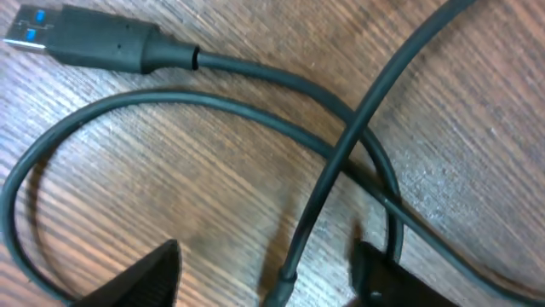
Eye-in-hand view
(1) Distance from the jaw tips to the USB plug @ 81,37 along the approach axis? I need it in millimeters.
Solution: 8 mm.
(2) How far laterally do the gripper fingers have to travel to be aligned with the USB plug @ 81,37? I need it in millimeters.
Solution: Left: 51 mm.
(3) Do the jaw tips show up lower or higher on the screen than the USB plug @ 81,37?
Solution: Lower.
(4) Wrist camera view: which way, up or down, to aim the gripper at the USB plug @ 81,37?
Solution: Up.
